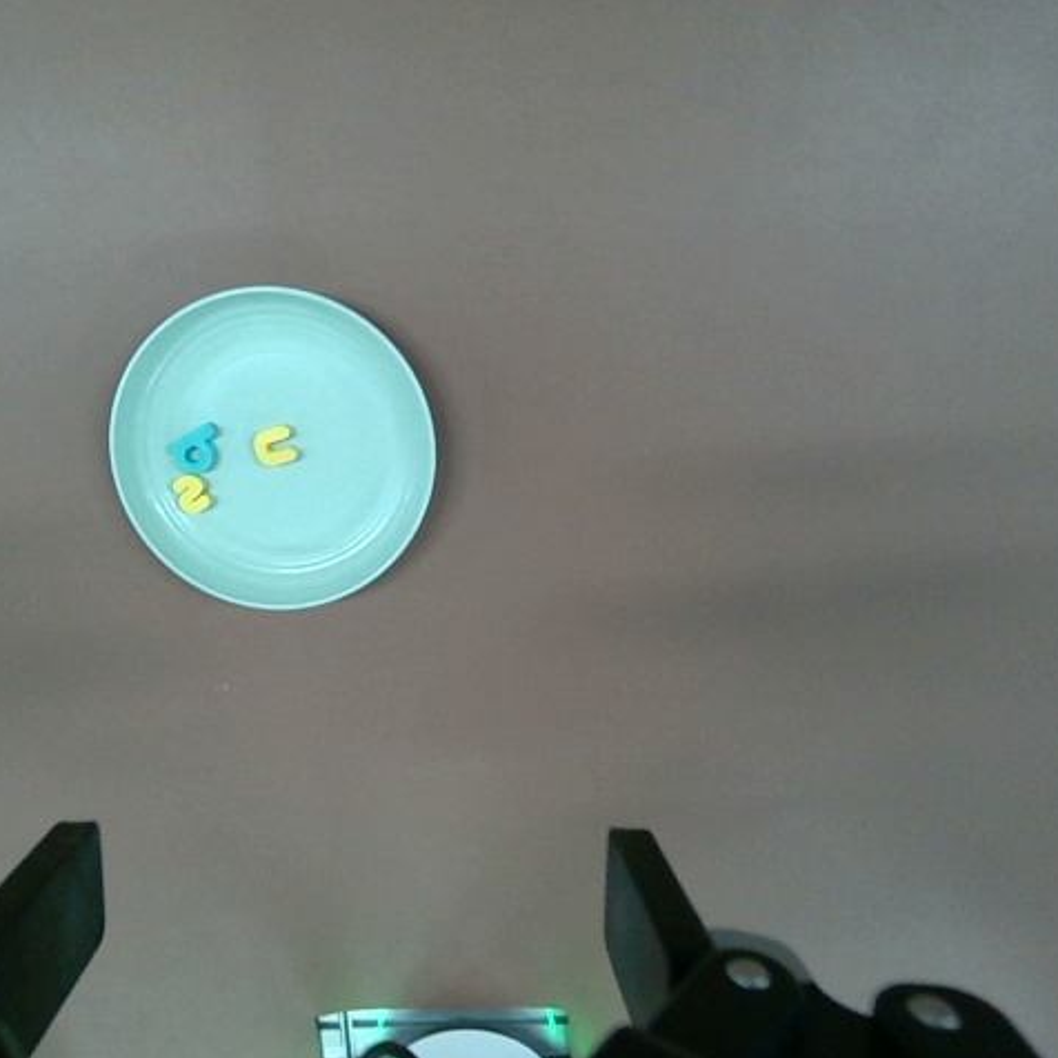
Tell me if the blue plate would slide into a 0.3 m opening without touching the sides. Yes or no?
Yes
